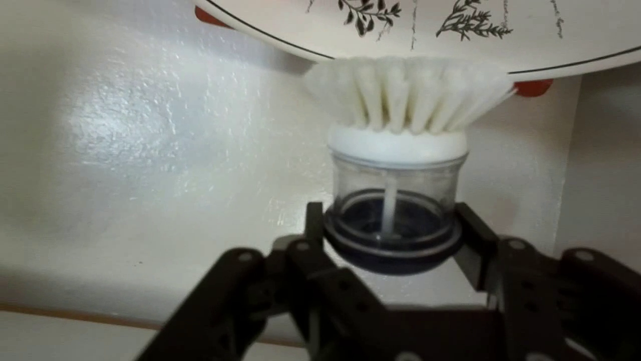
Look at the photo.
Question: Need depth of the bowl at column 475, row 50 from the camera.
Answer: roughly 11.5 in

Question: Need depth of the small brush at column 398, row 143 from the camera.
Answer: roughly 5.4 in

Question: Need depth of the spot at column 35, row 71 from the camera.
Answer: roughly 15.6 in

